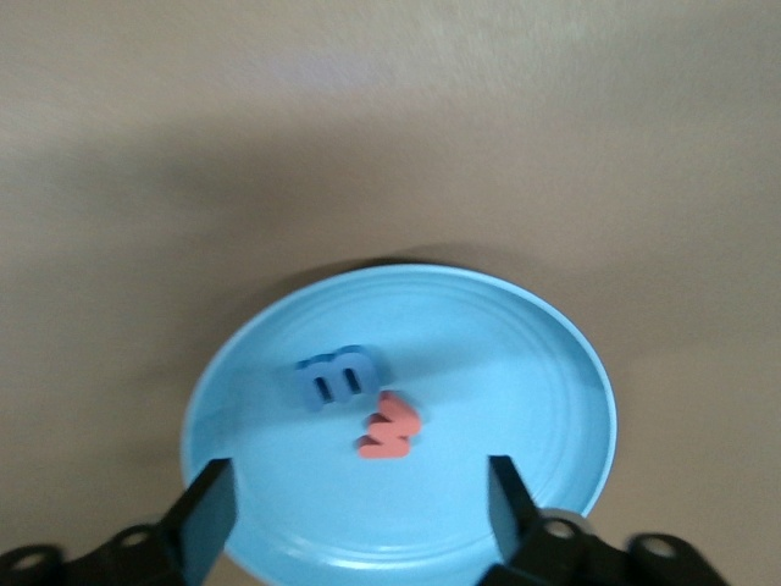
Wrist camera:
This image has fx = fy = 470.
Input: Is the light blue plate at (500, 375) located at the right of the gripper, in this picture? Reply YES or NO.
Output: YES
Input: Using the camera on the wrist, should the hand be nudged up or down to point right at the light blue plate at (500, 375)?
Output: up
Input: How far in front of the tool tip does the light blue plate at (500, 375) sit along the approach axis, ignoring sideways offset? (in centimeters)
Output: 6.2
